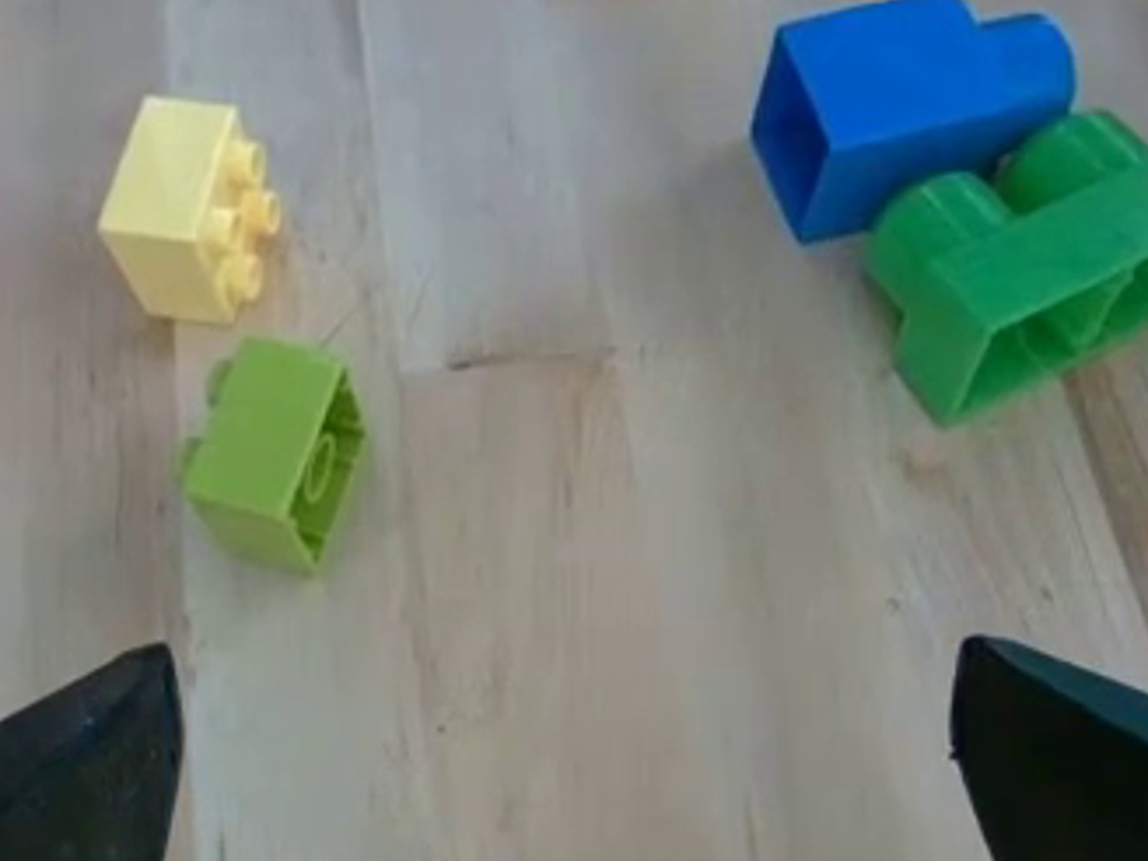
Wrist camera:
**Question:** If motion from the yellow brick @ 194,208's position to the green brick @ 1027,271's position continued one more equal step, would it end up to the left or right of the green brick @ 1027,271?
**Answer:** right

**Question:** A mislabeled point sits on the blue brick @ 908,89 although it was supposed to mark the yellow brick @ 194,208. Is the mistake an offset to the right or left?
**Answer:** right

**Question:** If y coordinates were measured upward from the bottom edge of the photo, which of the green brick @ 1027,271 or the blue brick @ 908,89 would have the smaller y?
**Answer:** the green brick

